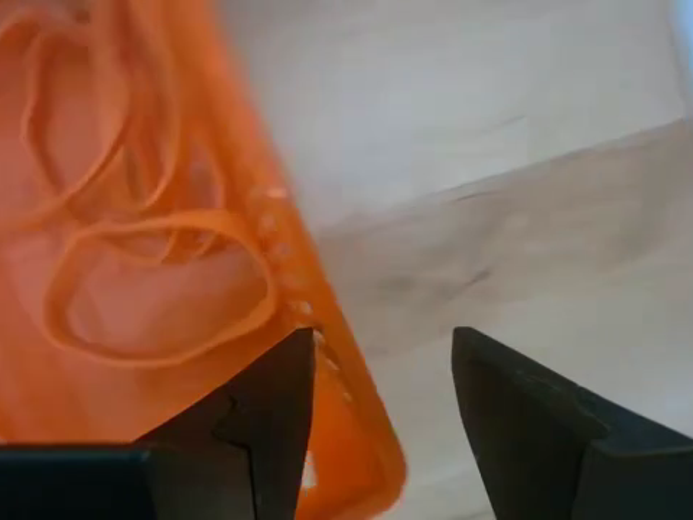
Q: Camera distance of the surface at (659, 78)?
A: about 14.5 centimeters
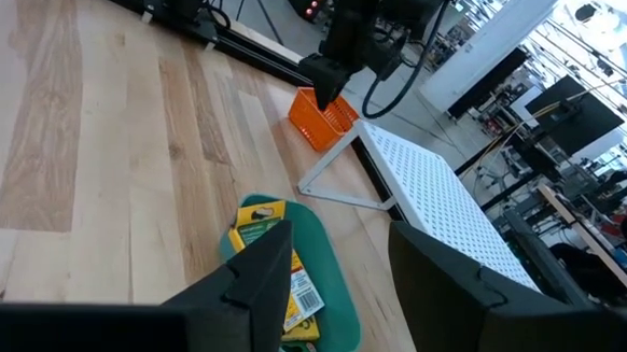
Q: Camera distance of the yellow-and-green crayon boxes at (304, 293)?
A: about 32.8 centimeters
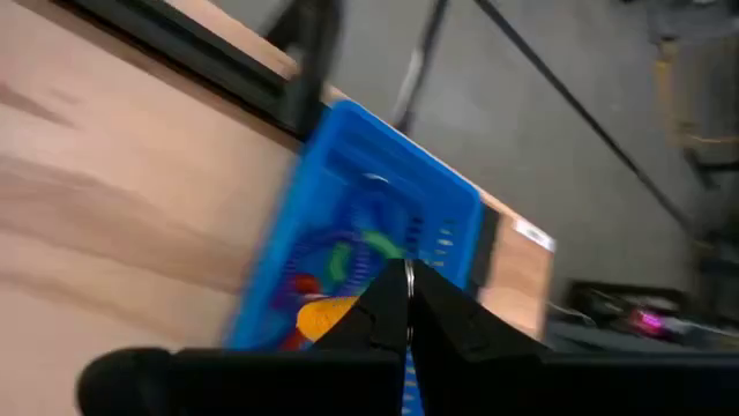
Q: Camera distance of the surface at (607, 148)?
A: about 237.4 centimeters
